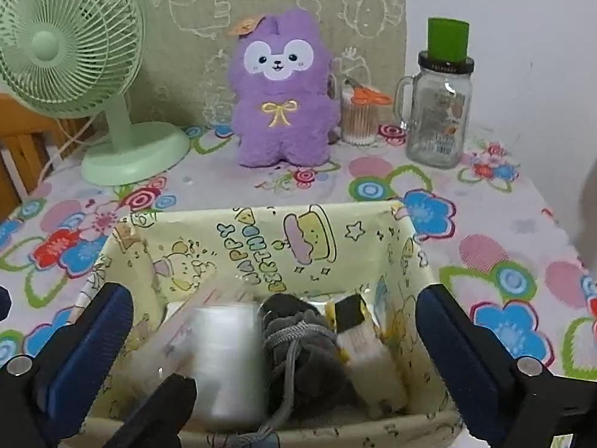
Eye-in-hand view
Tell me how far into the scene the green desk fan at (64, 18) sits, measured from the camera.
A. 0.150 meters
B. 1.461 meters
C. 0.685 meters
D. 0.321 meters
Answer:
D.
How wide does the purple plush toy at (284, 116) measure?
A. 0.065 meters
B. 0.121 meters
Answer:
B.
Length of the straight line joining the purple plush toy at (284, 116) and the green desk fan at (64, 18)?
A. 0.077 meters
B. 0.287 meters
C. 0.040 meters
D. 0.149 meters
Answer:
B.
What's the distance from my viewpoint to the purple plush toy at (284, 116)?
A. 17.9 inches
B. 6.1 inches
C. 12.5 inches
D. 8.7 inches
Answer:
A.
